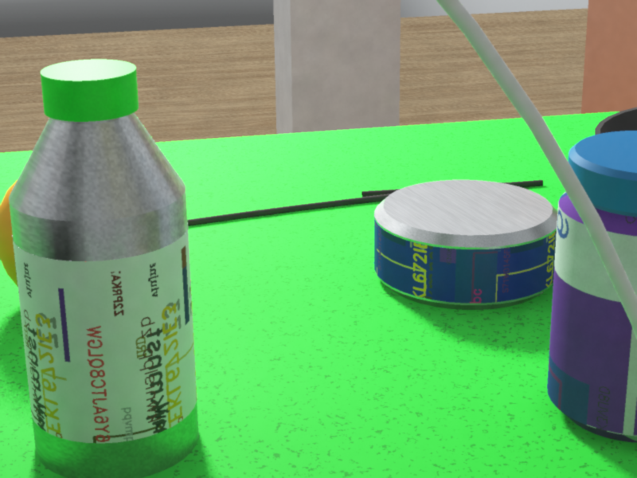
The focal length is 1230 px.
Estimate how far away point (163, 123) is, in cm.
358.6
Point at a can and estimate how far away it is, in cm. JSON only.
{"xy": [466, 244], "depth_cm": 52.5}
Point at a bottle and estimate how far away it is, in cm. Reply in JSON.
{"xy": [104, 282], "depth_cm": 38.6}
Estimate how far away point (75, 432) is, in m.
0.41
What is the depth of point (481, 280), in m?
0.53
